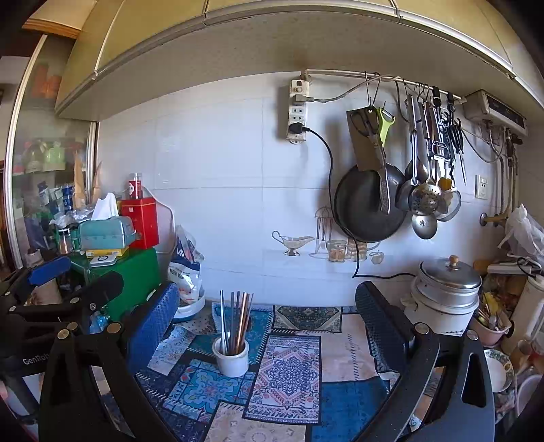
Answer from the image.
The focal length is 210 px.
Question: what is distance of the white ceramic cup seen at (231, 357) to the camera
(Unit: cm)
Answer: ~42 cm

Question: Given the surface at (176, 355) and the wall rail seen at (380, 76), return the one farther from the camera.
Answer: the surface at (176, 355)

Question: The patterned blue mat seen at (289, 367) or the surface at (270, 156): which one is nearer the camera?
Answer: the patterned blue mat seen at (289, 367)

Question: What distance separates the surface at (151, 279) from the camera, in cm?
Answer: ~68 cm

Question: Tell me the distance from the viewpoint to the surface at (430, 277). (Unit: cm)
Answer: ~42 cm

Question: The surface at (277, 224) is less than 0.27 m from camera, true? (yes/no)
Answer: no

